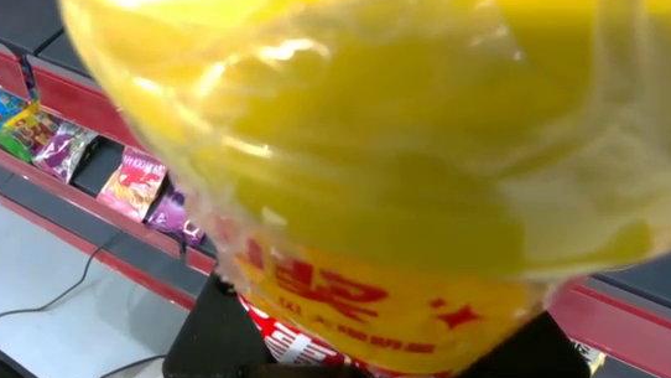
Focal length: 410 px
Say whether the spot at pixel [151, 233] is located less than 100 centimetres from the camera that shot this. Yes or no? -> yes
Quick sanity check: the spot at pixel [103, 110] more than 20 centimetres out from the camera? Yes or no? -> yes
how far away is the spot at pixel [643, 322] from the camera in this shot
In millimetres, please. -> 247
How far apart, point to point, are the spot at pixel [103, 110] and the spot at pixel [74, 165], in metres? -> 0.531
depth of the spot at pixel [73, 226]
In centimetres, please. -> 115.2
